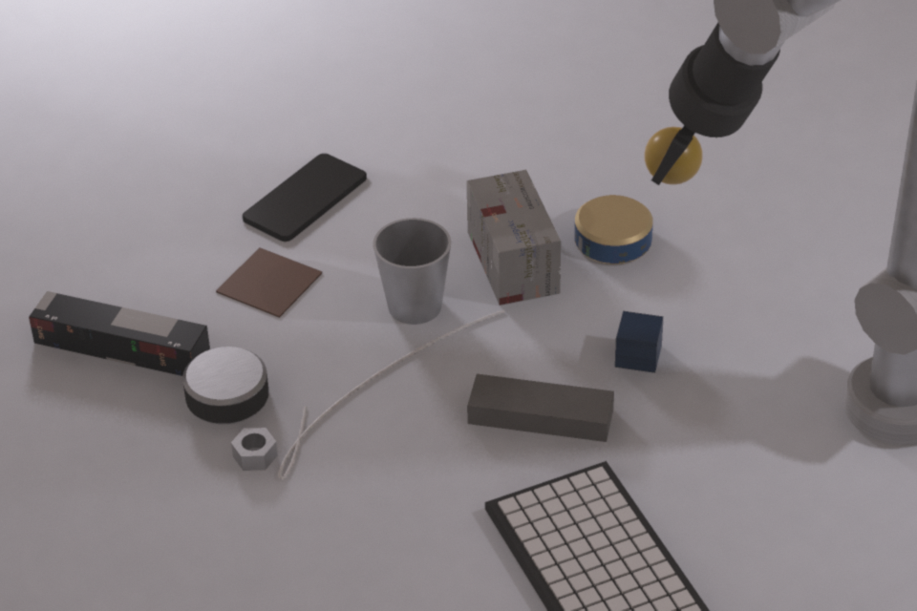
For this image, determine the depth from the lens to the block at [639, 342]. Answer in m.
2.15 m

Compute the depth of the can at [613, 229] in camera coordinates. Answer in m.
2.29 m

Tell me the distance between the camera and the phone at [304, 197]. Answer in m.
2.38 m

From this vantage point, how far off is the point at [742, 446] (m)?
2.09 m

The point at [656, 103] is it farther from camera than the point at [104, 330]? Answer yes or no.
yes

